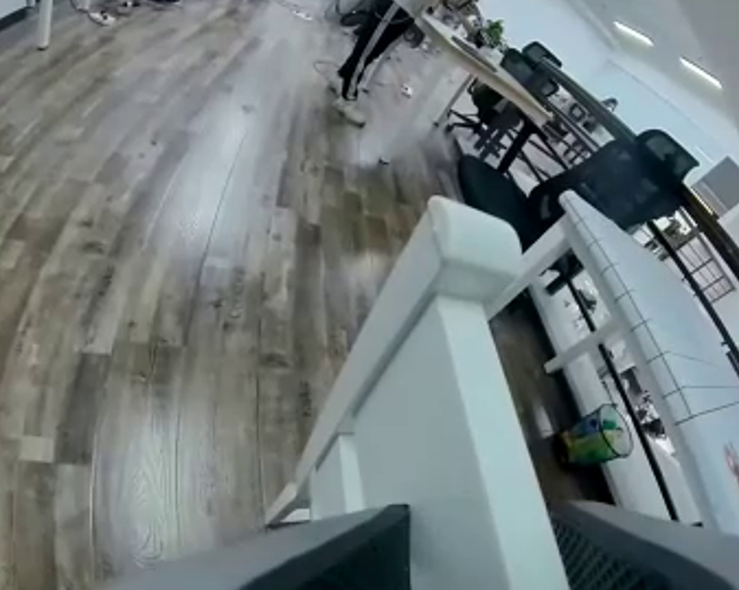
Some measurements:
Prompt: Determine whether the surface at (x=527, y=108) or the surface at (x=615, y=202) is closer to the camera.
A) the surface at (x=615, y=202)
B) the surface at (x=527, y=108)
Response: A)

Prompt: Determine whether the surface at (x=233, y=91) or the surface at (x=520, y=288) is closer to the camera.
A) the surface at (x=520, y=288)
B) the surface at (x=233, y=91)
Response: A)

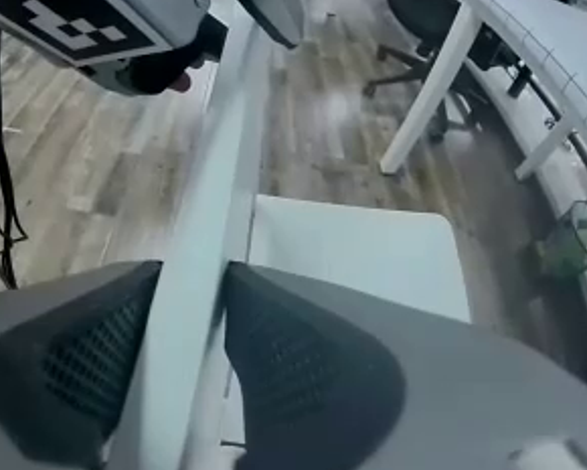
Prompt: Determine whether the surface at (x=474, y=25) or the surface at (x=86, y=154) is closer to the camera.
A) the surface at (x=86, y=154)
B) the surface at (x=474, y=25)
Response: B)

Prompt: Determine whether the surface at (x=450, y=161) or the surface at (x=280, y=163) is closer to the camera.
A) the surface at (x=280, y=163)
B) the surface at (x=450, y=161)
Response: A)

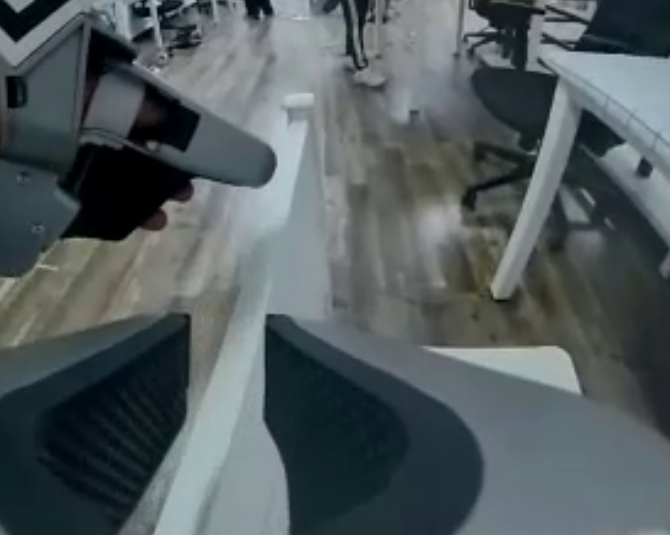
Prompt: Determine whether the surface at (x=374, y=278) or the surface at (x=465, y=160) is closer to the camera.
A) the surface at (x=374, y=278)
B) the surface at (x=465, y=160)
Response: A)

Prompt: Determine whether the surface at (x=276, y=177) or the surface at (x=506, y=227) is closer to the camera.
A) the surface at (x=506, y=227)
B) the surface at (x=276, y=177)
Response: B)

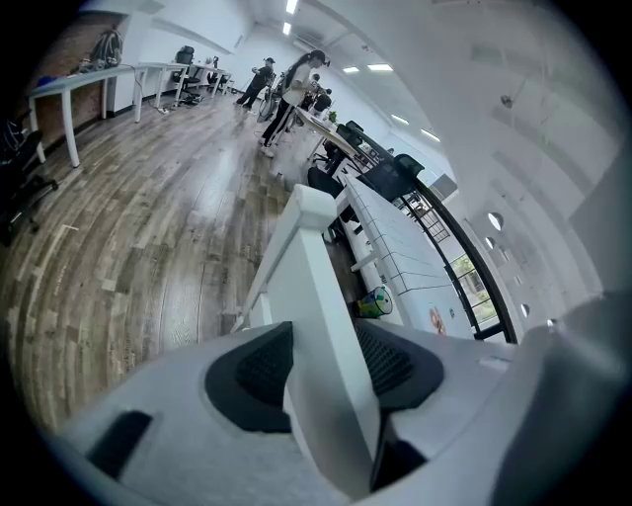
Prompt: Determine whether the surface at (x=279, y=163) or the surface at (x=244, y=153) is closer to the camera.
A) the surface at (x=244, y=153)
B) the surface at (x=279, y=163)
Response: A)

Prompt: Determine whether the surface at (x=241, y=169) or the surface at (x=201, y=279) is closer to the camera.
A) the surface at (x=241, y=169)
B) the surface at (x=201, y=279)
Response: B)

